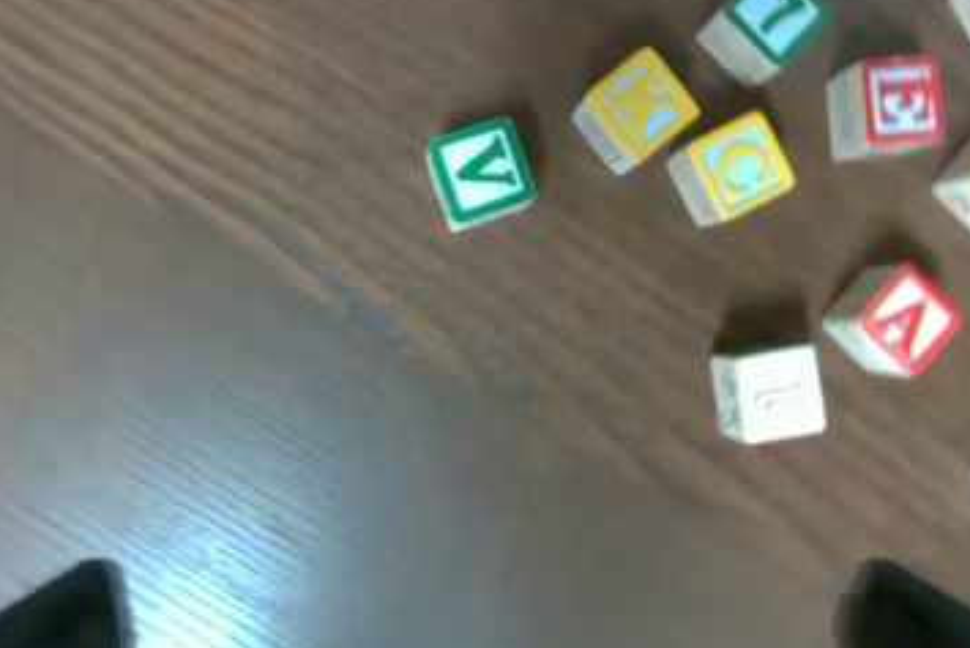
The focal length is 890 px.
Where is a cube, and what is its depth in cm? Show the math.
Position in the image: (889, 318)
Opposite edges: (853, 280), (934, 362)
Size in pixels = sqrt((934 - 853)**2 + (362 - 280)**2) = 115 px
Physical size ~ 4.0 cm
Depth = focal length * physical size / size in pixels = 890 * 4.0 / 115 = 31.0 cm
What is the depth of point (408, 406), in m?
0.330
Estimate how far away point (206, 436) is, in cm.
32.5
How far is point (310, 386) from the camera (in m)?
0.328
